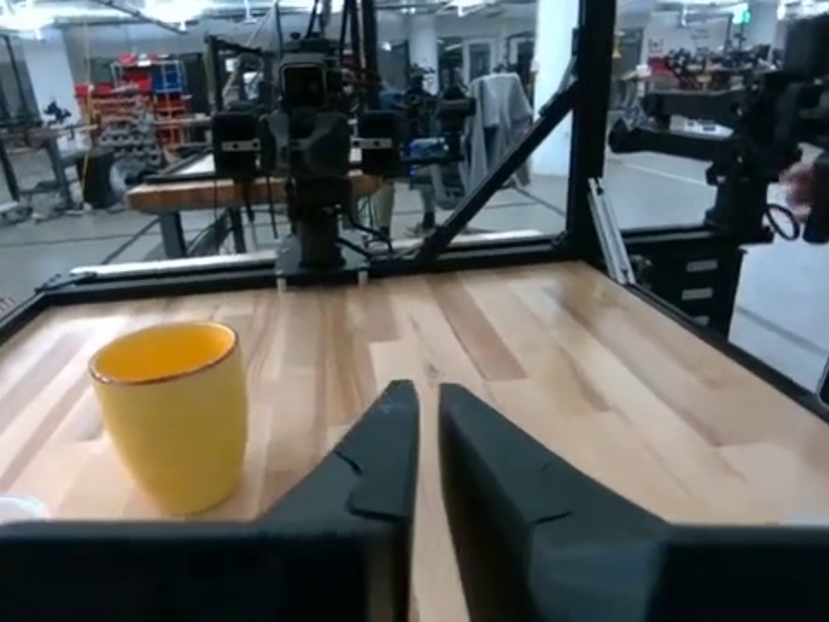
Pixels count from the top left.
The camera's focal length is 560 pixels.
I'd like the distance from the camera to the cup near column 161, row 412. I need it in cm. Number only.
30.8

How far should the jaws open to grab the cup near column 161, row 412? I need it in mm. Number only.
79

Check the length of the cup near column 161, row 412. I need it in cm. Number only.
12.1

